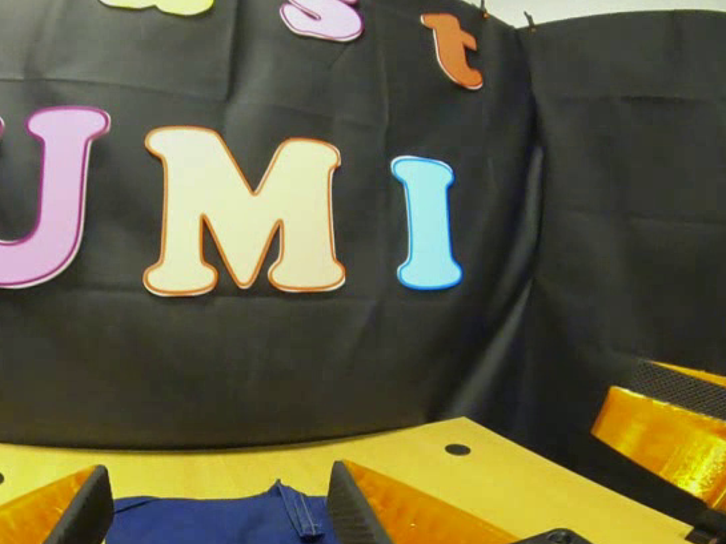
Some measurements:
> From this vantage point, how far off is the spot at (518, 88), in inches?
About 42.1 in from the camera.
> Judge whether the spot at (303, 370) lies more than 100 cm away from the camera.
nope
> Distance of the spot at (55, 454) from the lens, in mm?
It's 501 mm away.
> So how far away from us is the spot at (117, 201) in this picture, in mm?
Looks like 537 mm.
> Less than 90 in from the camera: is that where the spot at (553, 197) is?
yep
